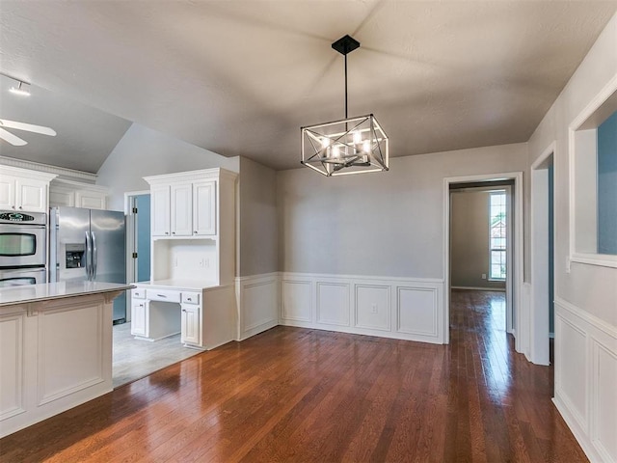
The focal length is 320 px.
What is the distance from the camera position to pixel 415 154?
4.43 m

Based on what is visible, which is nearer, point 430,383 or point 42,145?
point 430,383

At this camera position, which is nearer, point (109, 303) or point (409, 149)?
point (109, 303)

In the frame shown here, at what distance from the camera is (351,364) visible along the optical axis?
353cm

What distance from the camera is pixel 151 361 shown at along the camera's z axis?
362 centimetres

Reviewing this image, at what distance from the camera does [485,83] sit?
2.48 meters

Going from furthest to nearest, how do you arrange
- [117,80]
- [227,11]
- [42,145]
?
[42,145]
[117,80]
[227,11]

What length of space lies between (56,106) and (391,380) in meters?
5.64

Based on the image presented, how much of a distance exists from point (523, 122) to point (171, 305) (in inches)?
193

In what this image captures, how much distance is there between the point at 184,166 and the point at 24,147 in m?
2.37

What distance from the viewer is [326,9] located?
1.69m

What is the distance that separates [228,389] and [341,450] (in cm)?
127

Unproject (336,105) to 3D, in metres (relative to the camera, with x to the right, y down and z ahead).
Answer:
(0.26, -1.14, 2.91)

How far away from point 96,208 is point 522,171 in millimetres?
6535

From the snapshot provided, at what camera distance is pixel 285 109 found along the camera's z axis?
2990 millimetres

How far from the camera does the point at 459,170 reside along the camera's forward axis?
423 cm

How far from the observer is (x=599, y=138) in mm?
2740

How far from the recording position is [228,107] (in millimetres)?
2945

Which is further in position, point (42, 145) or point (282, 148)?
point (42, 145)

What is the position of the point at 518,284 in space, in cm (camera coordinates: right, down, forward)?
(259, 65, 399)

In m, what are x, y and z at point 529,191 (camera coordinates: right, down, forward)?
(2.56, -0.46, 3.73)

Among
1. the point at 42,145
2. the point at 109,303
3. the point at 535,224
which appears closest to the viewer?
the point at 109,303

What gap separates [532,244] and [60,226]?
241 inches
